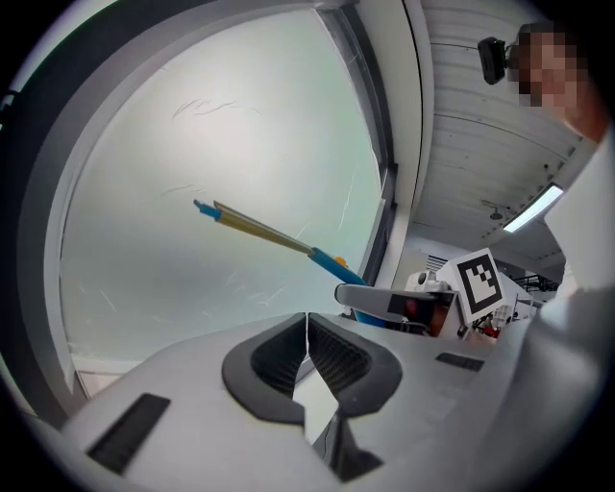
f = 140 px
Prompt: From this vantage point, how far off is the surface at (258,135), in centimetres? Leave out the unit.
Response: 27.0

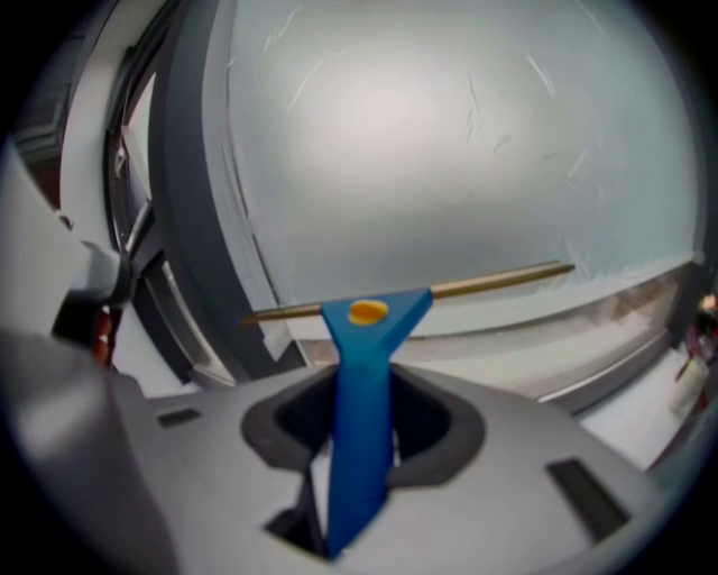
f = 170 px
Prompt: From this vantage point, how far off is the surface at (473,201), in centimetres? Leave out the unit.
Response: 16.6

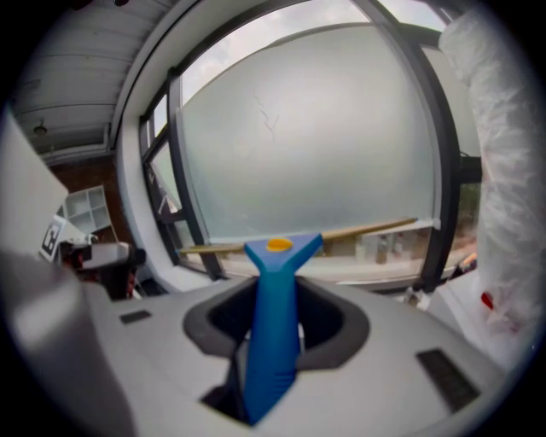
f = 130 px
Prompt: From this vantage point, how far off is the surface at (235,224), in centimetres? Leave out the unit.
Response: 90.2

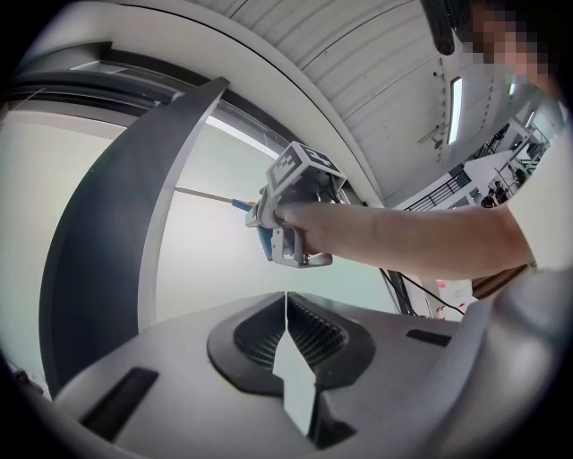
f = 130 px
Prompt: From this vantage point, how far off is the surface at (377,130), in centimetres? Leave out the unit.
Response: 131.6

